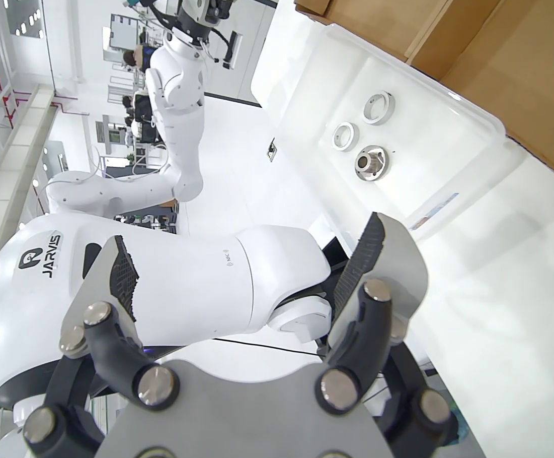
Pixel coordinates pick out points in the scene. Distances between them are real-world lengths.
For the log: distance between the spot at (85,74) and the spot at (417,274)?
Answer:
Approx. 6.55m.
For the log: distance between the spot at (364,312) and the spot at (93,58)?
Answer:
Approx. 6.36m.
For the log: distance between the spot at (31,111) and the spot at (366,158)?
Answer:
Approx. 6.53m.
What is the distance between the camera and the spot at (85,74)?
Answer:
Approx. 4.25m.
I want the depth gap: how far behind the spot at (417,274) is the spot at (253,178)?
Answer:
Approx. 2.07m.
